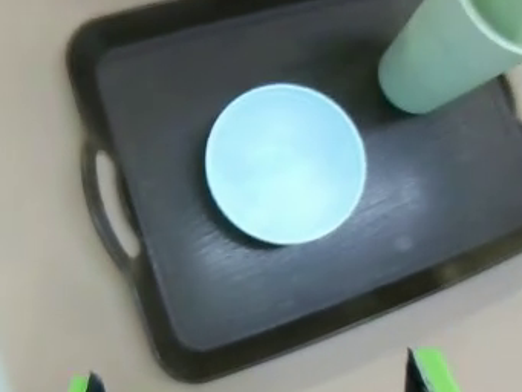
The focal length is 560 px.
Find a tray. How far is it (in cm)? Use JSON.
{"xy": [466, 186], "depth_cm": 48.6}
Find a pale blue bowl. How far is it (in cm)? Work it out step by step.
Pixel: (285, 153)
Opposite edges: (205, 164), (365, 164)
Size in pixels = 365 - 205 = 160 px
Physical size ≈ 12.0 cm
Depth = focal length * physical size / size in pixels = 560 * 12.0 / 160 = 42.0 cm
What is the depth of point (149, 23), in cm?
43.8
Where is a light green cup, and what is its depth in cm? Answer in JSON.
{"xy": [456, 58], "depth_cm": 34.9}
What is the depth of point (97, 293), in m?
0.396
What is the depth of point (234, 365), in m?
0.392
